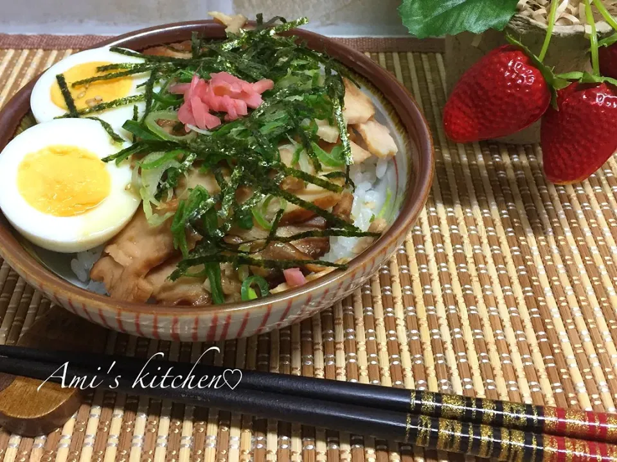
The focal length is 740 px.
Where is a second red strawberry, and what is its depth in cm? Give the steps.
Location: (496, 97)
Endpoints: (446, 132), (538, 69)
Size in pixels = √((538 − 446)² + (132 − 69)²) = 112 px
Actual size ≈ 4.3 cm
Depth = focal length × actual size ÷ size in pixels = 740 × 4.3 ÷ 112 = 28.4 cm
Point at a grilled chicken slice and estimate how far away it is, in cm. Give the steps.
Location: (134, 258)
Endpoints: (109, 294), (168, 219)
Size in pixels = √((168 − 109)² + (294 − 219)²) = 95 px
Actual size ≈ 3.2 cm
Depth = focal length × actual size ÷ size in pixels = 740 × 3.2 ÷ 95 = 24.9 cm
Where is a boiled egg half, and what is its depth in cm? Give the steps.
Location: (92, 90)
Endpoints: (31, 94), (147, 79)
Size in pixels = √((147 − 31)² + (94 − 79)²) = 117 px
Actual size ≈ 4.5 cm
Depth = focal length × actual size ÷ size in pixels = 740 × 4.5 ÷ 117 = 28.5 cm
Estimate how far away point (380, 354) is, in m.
0.267
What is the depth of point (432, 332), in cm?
27.3
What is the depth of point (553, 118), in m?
0.292
